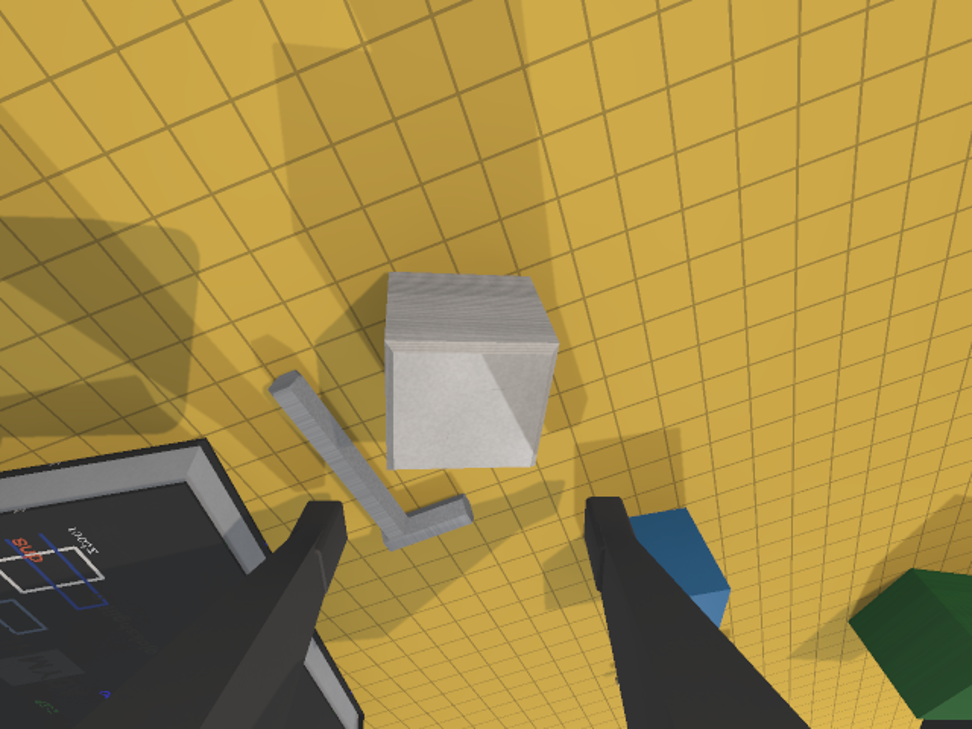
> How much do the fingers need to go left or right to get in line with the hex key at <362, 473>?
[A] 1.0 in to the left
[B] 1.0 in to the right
A
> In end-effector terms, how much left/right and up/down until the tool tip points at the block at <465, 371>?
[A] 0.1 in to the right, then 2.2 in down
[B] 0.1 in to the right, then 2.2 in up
B
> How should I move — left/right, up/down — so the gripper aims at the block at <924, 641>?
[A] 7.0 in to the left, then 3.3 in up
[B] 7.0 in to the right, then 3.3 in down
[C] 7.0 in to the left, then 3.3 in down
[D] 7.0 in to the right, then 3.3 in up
B
